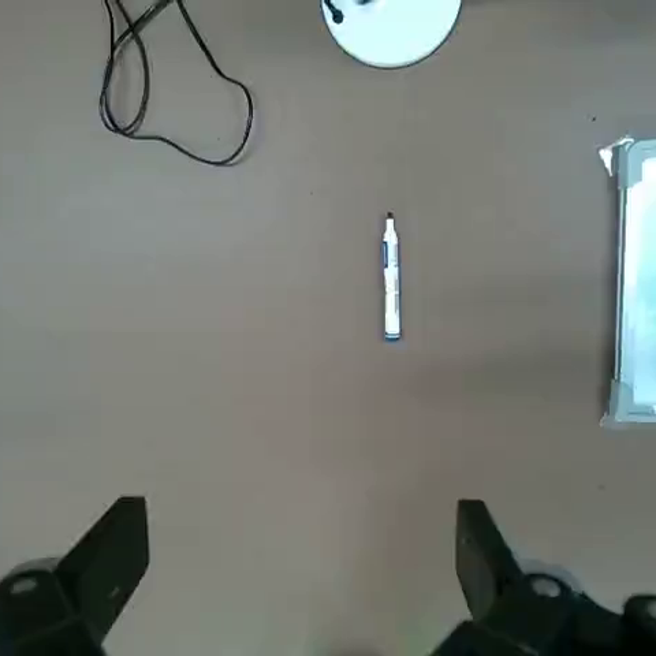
Q: Quick one: gripper-relative move to the marker at 390,238, all three components, in millimetres? A rough figure will do. Just the number. Use signs: + is right and down and forward.
A: (+61, -101, +424)
